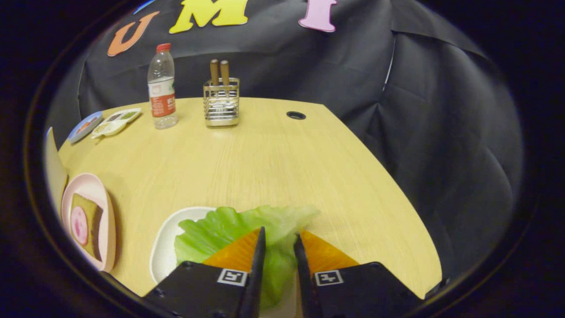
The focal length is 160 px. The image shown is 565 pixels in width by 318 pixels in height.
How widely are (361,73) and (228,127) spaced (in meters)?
0.669

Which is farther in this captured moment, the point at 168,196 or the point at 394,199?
the point at 394,199

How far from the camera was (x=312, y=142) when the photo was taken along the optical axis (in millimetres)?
342

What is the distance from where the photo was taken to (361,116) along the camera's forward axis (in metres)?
0.736

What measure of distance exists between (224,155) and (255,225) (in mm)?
161

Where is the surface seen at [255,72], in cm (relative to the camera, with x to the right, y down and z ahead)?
(-11.4, -41.4, 57.7)

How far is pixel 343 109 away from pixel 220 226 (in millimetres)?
773

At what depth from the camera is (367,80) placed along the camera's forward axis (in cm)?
60.8

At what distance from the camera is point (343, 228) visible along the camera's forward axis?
6.80 inches

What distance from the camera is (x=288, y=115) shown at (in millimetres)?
442

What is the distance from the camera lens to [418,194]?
483 millimetres

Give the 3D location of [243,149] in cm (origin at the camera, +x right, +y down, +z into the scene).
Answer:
(-7.1, -2.0, 28.8)

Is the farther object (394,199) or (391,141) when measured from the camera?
(391,141)

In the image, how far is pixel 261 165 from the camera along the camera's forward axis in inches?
10.19

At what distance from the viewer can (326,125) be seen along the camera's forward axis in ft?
1.405

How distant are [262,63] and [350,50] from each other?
0.409 metres

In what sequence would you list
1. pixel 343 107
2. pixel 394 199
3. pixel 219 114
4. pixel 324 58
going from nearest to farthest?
1. pixel 394 199
2. pixel 219 114
3. pixel 324 58
4. pixel 343 107
